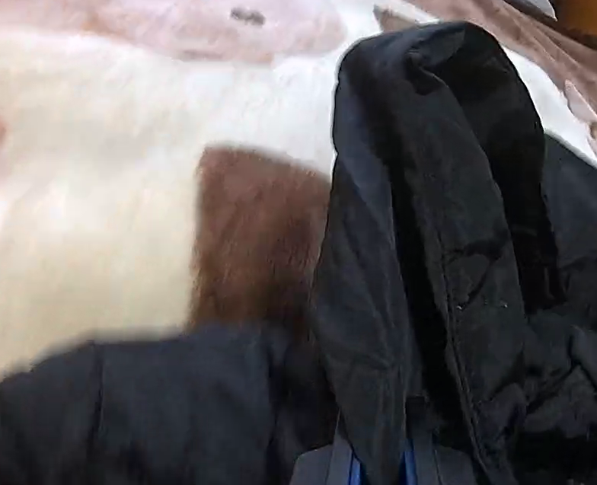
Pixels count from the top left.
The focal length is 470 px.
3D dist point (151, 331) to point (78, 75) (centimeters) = 18.3
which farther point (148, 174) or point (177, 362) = point (148, 174)
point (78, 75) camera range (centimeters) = 26.9
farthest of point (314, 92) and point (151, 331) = point (314, 92)
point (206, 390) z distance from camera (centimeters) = 15.7
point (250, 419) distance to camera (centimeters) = 15.5
